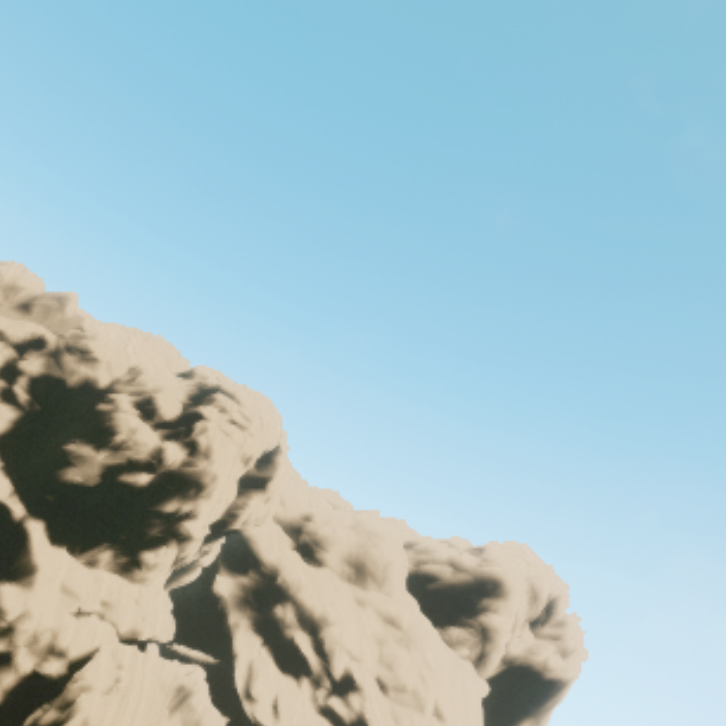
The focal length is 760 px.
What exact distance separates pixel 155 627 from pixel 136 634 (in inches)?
69.9

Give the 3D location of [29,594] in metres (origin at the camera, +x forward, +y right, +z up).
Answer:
(44.66, -20.30, -13.98)

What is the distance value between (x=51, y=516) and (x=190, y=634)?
2739 centimetres

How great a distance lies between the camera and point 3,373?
55.2 meters

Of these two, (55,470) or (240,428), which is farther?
(240,428)

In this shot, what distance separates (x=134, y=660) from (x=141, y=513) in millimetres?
9803

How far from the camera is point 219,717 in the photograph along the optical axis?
53658 millimetres

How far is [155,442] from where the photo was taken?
53.3 metres

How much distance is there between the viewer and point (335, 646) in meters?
67.6

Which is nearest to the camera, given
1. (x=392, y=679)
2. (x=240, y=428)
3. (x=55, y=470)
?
(x=55, y=470)

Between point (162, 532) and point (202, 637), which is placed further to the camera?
point (202, 637)

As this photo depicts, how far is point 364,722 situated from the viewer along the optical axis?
6336 centimetres

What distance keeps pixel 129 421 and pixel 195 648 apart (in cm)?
2710

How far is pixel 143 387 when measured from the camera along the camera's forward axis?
58.1m

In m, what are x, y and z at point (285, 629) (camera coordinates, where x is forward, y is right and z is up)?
(68.21, -7.25, -23.42)

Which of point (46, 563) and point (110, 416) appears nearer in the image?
point (46, 563)

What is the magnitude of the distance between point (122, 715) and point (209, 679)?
1978 cm

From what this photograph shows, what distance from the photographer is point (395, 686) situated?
6769 centimetres

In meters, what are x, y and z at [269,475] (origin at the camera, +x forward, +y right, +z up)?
(63.52, -8.18, -9.36)

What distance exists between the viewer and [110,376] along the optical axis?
2301 inches

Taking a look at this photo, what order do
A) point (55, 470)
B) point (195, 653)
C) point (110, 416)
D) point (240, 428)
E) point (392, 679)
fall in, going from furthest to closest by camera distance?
point (392, 679)
point (195, 653)
point (240, 428)
point (110, 416)
point (55, 470)

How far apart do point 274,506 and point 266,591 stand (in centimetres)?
1351

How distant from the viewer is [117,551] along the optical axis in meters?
50.7
